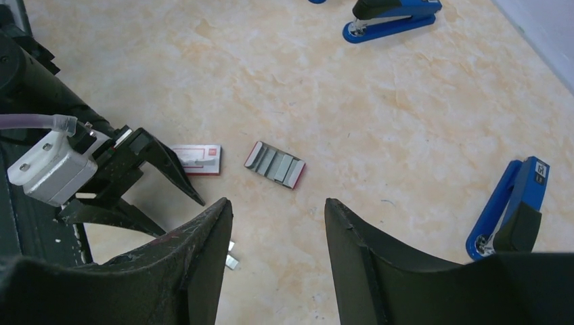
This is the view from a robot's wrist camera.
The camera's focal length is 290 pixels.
distance camera the spot at pixel (x=33, y=222)
(Unit: centimetres) Answer in JSON.
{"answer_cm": 35.7}
How far are the spot at pixel (x=298, y=56) and the spot at pixel (x=385, y=187) from each other, in centimetres? Answer in JSON.
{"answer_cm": 23.2}
How much is the distance from the spot at pixel (x=77, y=254) to the spot at pixel (x=198, y=149), in centimetres? Answer in JSON.
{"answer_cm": 19.1}
Tell me how far into the scene the spot at pixel (x=385, y=187) sits, measured from the camera. (Unit: centimetres) Answer in JSON.
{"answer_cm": 38.5}
Calculate the distance from the spot at pixel (x=520, y=161) to the spot at pixel (x=44, y=62). (Unit: centimetres) Answer in JSON.
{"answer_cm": 58.5}
Depth estimate for the spot at pixel (x=77, y=254), please. (Unit: centimetres) Answer in JSON.
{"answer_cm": 34.9}
Less than 10 centimeters between the lens and the spot at pixel (x=44, y=62)? Answer in JSON.
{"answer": false}
